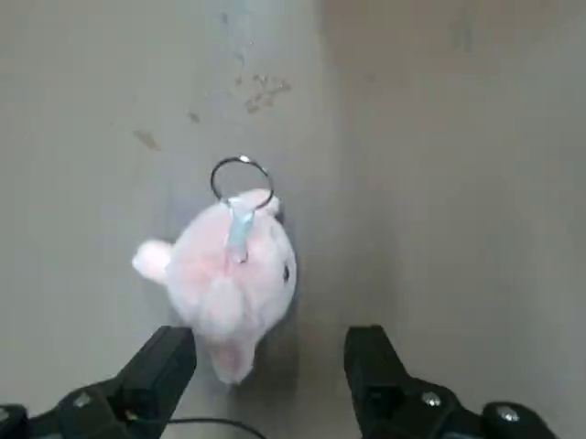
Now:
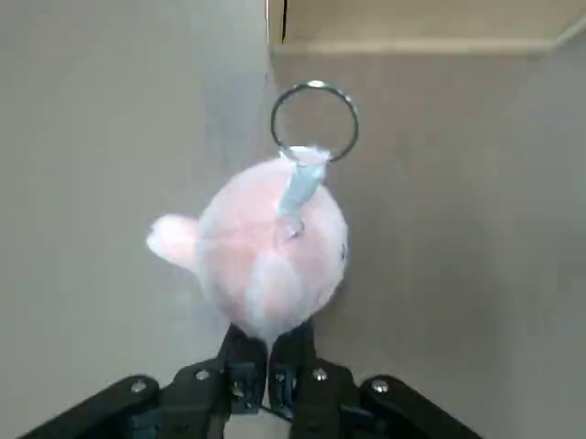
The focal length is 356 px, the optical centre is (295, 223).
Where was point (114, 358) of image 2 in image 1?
[42, 269]
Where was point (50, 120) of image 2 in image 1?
out of view
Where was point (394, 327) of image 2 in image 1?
[440, 263]
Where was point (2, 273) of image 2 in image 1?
out of view
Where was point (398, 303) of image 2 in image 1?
[448, 231]
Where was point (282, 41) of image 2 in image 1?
out of view
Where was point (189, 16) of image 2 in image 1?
out of view
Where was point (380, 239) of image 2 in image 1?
[428, 143]
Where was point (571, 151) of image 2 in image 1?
out of view
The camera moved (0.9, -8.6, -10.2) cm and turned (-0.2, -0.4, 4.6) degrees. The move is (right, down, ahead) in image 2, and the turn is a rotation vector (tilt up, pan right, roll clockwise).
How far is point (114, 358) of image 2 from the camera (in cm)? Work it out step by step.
Same point in image 1: (42, 269)
Lens distortion: small
Corrected for the turn = (42, 269) rotated by (0.2, 0.4, -4.6) degrees = (50, 287)
Disparity in y = 287 - 358 = -71 px
Pixels from centre = 287 - 223 = 64 px
Depth = (focal length * move down - pixels from centre * move ahead) / disparity = (356 * (-8.6) - 64 * (-10.2)) / (-71) = (-3061.6 - (-652.8)) / (-71) = -2408.8 / (-71) = 33.9 cm
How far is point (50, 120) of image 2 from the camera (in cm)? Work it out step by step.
Same point in image 1: out of view, so can't triangulate
Estimated depth ~ 36.3 cm
